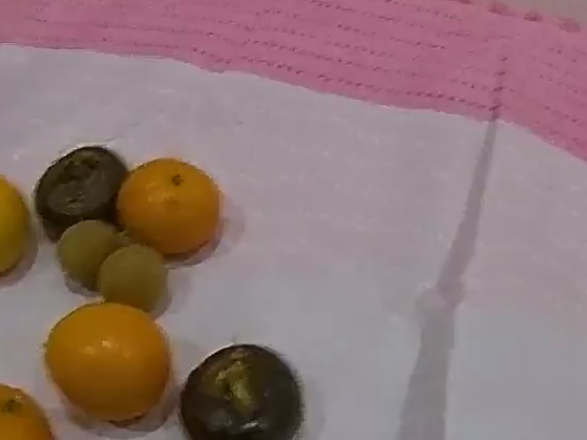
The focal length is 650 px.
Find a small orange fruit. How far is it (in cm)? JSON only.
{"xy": [108, 352], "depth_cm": 18.8}
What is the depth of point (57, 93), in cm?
33.0
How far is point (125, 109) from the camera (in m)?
0.317
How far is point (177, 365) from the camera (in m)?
0.219
